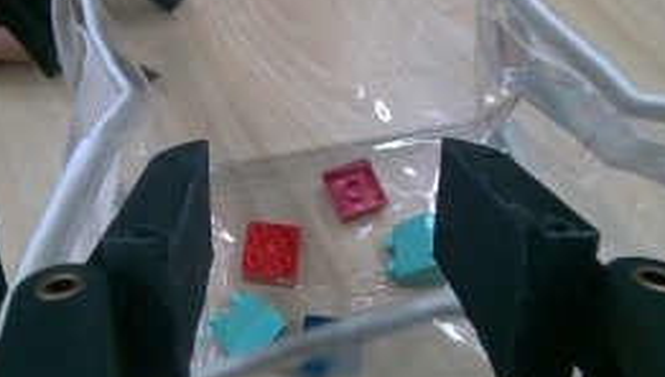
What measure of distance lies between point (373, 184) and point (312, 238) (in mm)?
50

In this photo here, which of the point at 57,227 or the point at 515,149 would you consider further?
the point at 515,149

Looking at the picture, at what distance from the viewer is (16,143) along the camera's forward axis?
36.4 cm

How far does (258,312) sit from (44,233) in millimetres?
172

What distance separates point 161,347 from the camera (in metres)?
0.07

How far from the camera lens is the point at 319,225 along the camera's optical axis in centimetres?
34.6

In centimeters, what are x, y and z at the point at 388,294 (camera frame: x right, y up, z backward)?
(3.1, -6.0, -33.0)

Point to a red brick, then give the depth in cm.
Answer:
(271,250), 31.9 cm

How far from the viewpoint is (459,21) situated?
413 mm

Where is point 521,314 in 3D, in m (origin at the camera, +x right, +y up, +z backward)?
(0.025, -0.017, -0.078)

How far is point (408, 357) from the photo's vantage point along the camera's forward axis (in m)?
0.32

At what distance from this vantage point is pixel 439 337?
322mm

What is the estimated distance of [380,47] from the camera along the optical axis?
402 millimetres

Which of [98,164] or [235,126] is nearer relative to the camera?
[98,164]

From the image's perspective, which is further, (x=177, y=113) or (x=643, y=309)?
(x=177, y=113)

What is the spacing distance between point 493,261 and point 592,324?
0.050 ft

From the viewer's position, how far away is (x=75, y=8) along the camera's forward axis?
201 mm

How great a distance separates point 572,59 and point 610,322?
117 millimetres
